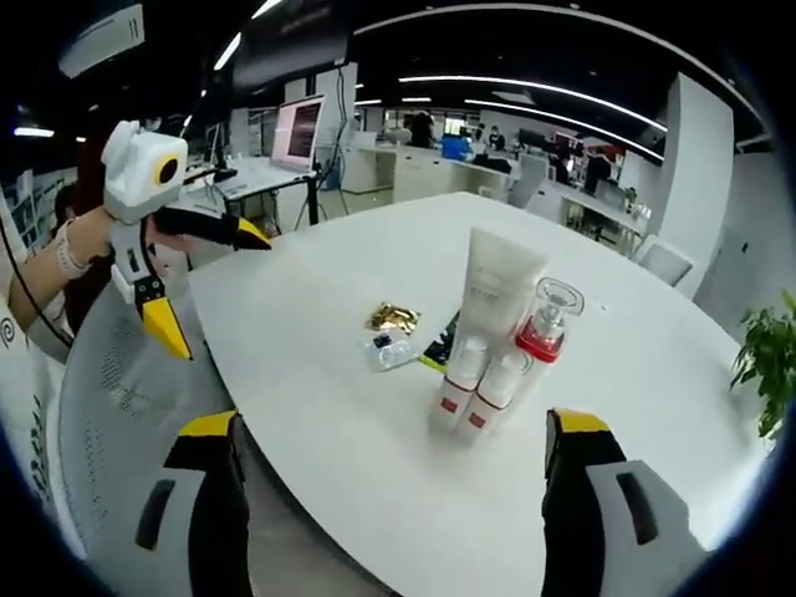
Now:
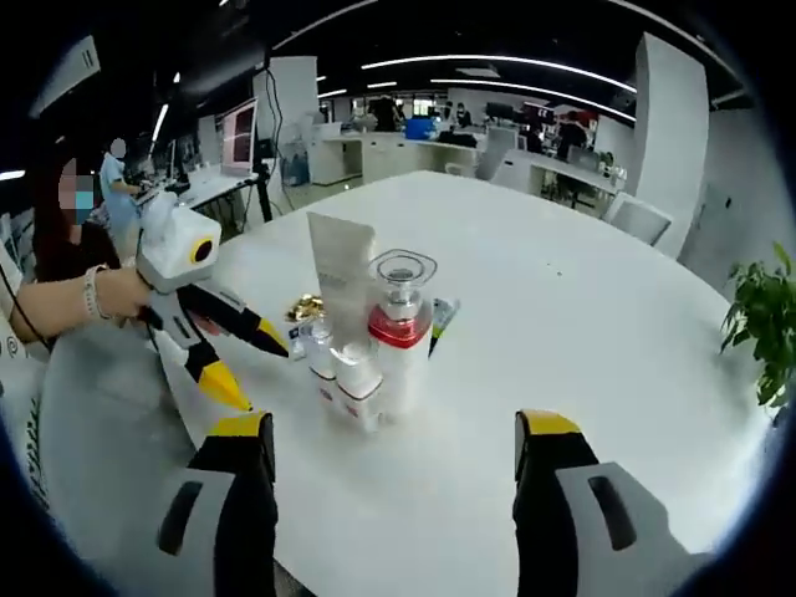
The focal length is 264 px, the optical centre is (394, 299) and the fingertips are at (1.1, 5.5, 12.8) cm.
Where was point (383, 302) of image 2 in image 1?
[536, 322]
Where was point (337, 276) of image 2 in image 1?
[492, 293]
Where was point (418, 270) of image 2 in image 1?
[571, 299]
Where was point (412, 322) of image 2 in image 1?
[554, 342]
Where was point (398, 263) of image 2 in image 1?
[555, 290]
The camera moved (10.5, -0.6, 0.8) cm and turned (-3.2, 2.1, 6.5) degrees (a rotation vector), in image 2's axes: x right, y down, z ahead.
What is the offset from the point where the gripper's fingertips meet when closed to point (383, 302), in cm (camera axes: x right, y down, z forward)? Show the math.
Same point in image 1: (536, 322)
Lens distortion: too large to triangulate
Depth by eye ≈ 16.9 cm
Right of the camera = (x - centre x) × depth / focal length = (383 - 394) × 16.9 / 264 = -0.7 cm
Down from the camera = (y - centre y) × depth / focal length = (302 - 299) × 16.9 / 264 = 0.2 cm
From the fingertips = (right, down, depth) - fingertips = (-0.7, 0.2, 16.9) - (1.1, 5.5, 12.8) = (-1.8, -5.3, 4.1) cm
Between the fingers? no
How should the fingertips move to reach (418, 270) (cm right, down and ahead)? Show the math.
Same point in image 1: (571, 299)
Lens distortion: too large to triangulate
Depth by eye ≈ 15.3 cm
Right of the camera = (x - centre x) × depth / focal length = (418 - 394) × 15.3 / 264 = 1.4 cm
Down from the camera = (y - centre y) × depth / focal length = (270 - 299) × 15.3 / 264 = -1.7 cm
From the fingertips = (right, down, depth) - fingertips = (1.4, -1.7, 15.3) - (1.1, 5.5, 12.8) = (0.3, -7.2, 2.5) cm
Between the fingers? no
